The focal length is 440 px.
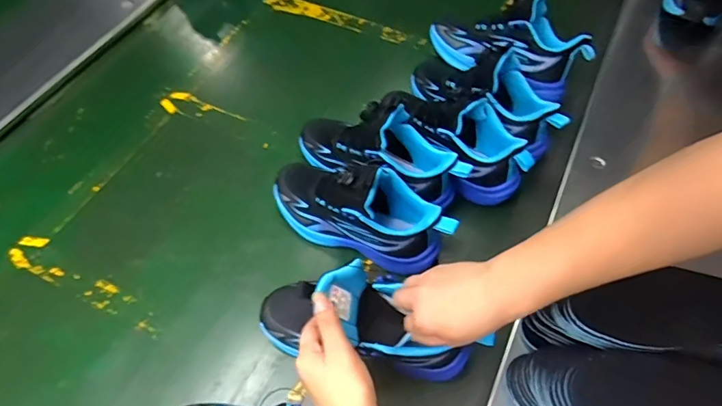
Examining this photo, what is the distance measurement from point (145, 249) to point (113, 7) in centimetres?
57.8

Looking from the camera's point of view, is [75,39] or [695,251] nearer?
[695,251]

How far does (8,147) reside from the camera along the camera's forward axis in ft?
2.26

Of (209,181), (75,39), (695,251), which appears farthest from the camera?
(75,39)

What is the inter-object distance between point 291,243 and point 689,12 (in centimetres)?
79.3

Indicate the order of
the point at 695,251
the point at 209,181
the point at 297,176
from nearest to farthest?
the point at 695,251
the point at 297,176
the point at 209,181

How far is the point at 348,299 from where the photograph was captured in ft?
1.38

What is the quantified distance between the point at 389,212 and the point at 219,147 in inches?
11.35

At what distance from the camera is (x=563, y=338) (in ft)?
1.42

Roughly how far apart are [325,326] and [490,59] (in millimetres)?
409

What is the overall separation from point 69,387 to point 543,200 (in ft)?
2.07

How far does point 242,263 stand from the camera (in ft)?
1.87

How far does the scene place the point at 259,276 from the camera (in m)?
0.56

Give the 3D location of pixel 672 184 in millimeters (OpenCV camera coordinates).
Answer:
(202, -12, 285)

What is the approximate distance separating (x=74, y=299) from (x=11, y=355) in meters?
0.09

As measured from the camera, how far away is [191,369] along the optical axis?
1.637 feet

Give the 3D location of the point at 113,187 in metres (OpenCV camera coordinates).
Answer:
(-0.362, -0.023, 0.643)

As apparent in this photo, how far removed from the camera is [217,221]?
0.60 metres

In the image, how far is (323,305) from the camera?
1.272 ft

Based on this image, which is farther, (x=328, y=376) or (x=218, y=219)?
(x=218, y=219)

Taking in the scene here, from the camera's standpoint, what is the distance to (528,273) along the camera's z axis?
1.099 ft

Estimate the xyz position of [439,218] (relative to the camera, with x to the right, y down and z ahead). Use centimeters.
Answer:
(8.4, 1.6, 47.1)

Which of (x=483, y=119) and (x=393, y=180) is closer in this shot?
(x=393, y=180)
